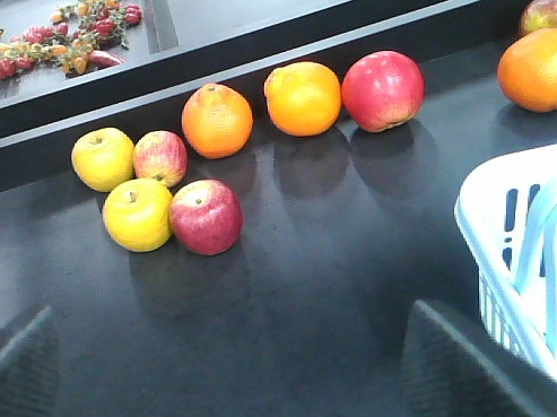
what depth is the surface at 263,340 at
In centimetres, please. Maybe 52.1 cm.
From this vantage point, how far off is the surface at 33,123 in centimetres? 81.4 cm, roughly.
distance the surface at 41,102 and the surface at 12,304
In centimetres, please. ~33.0 cm
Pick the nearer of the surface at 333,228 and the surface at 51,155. The surface at 333,228 is nearer.
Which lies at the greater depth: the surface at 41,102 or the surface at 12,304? The surface at 41,102 is the more distant one.
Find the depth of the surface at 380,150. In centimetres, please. The depth is 68.4 cm.
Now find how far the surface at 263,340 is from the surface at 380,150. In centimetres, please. Roughly 28.6 cm in a straight line.
